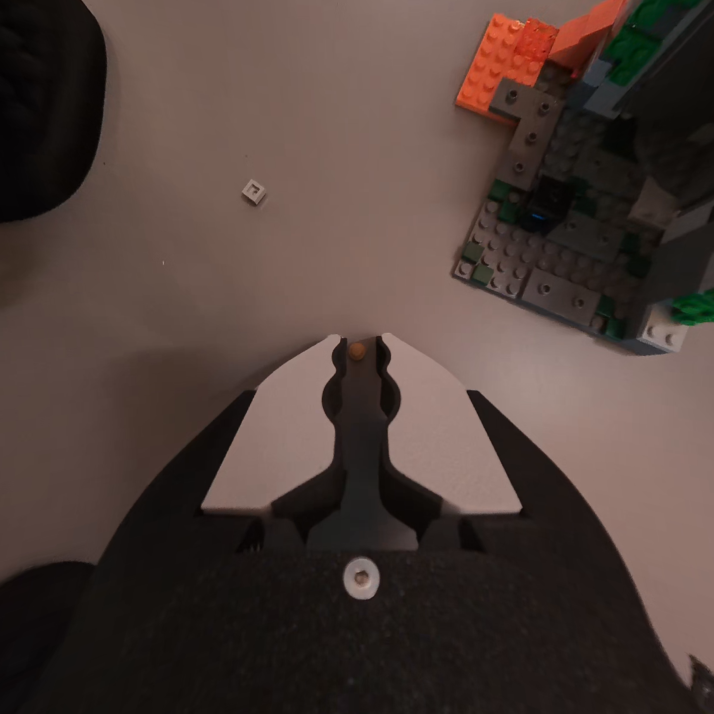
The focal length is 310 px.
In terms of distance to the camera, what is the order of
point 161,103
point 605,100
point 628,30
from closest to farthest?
1. point 628,30
2. point 605,100
3. point 161,103

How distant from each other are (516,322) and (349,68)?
152mm

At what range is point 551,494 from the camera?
65 mm

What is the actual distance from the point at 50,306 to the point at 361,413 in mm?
160

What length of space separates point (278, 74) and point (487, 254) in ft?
0.456

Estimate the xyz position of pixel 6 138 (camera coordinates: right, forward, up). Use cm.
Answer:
(-15.4, 14.0, 9.6)

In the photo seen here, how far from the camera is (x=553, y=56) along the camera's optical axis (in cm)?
14.7

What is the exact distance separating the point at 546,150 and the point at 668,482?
16.5 centimetres

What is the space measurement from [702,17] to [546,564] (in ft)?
0.593

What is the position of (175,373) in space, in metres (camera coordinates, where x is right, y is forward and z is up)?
(-0.087, 0.151, -0.008)

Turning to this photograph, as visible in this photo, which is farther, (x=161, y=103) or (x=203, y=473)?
(x=161, y=103)

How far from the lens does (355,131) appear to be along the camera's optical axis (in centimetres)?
15.6

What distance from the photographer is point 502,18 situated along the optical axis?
0.152 metres

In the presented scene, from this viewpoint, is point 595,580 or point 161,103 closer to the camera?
point 595,580

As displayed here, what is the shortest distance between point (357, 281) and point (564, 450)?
12.5cm

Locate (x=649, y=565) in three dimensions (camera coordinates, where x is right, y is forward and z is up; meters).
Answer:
(0.132, 0.138, -0.094)

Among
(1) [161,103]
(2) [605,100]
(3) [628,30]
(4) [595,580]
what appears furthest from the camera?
(1) [161,103]

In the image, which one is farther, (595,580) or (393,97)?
(393,97)

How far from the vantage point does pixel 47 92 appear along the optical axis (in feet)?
0.468

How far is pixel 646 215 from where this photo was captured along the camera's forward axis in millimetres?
142

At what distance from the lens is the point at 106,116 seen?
0.160 m

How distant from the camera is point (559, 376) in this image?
0.476 ft

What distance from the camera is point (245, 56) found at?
16.0 centimetres
